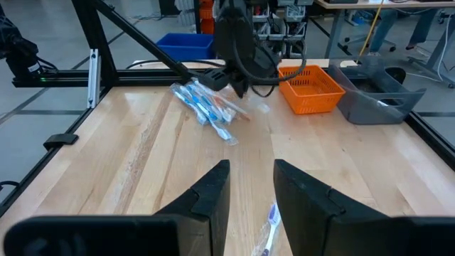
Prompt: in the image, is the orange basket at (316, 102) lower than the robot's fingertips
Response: no

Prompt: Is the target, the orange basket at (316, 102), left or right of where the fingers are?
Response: right

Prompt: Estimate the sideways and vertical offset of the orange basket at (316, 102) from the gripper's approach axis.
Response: right: 0.181 meters and down: 0.065 meters

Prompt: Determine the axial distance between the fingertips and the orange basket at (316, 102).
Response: 0.392 meters

